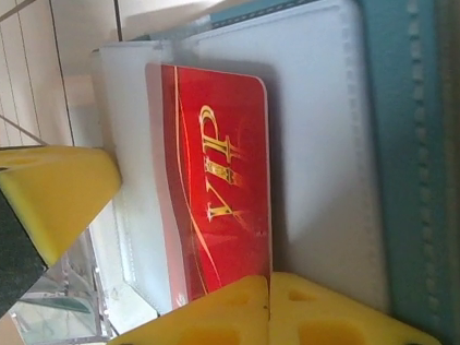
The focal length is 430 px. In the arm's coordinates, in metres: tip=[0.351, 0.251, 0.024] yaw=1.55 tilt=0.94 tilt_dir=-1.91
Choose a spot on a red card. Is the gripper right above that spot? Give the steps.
Red card: pixel (221, 189)
Going straight down, the gripper lands at: (307, 281)
Error right in the picture ≈ -0.013 m
Error up in the picture ≈ 0.022 m
Picture right, in the arm's axes = (cos(yaw), sin(yaw)) = (cos(1.55), sin(1.55)) = (0.021, 1.000)
Picture up, in the arm's axes = (-sin(yaw), cos(yaw)) = (-1.000, 0.021)
Move = error right × picture right + error up × picture up = -0.013 × (0.021, 1.000) + 0.022 × (-1.000, 0.021) = (-0.022, -0.013) m
New position = tip + move = (0.351, 0.251) + (-0.022, -0.013) = (0.329, 0.238) m
Length of the move = √((-0.022)² + (-0.013)²) = 0.026 m
Lined up (within 0.02 m)? 0.026 ≥ 0.02, so no
